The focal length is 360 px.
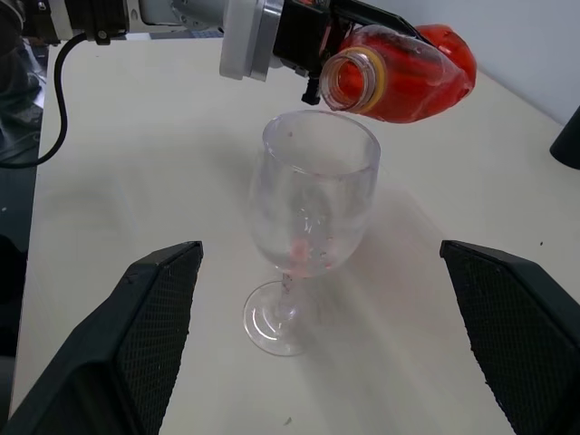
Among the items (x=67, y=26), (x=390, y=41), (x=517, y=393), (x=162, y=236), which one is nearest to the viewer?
(x=517, y=393)

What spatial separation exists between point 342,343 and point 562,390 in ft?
0.80

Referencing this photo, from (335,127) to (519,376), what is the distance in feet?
0.49

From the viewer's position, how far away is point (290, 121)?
0.19 m

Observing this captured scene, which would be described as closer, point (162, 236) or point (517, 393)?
point (517, 393)

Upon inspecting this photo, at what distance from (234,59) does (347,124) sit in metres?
0.07

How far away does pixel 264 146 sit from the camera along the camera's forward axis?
6.87 inches

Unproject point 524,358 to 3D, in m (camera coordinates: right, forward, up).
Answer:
(0.047, 0.069, -0.028)

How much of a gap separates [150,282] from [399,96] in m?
0.17

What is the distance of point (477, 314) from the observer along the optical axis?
0.09 m

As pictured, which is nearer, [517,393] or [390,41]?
[517,393]

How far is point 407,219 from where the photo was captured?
0.40 metres

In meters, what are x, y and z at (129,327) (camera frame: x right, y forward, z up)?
(-0.027, 0.061, -0.019)

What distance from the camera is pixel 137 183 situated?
15.52 inches

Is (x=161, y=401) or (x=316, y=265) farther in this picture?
(x=316, y=265)

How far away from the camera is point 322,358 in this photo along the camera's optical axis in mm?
284

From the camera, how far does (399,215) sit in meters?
0.41

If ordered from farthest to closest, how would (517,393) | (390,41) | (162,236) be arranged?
(162,236), (390,41), (517,393)

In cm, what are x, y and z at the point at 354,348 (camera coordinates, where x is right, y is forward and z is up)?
(5.7, 29.3, -10.8)

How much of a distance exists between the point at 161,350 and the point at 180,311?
0.52 inches

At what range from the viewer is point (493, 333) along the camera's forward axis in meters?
0.08

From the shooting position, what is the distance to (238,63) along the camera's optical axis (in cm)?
20.0

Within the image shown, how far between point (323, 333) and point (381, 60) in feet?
0.70
